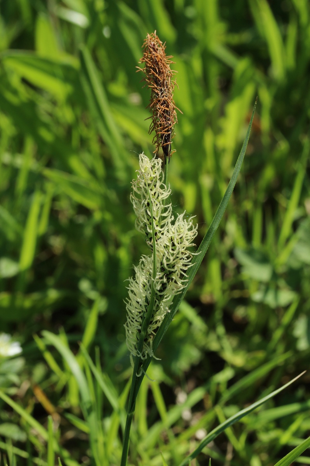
The withered brown flower spike @ (160, 92) is at a depth of 12.6 centimeters.
The camera is separated from the surface at (174, 275) by 12.9 centimeters.
The z-distance from the camera to the sunlit grass blade @ (200, 248) is 13.6 centimeters.
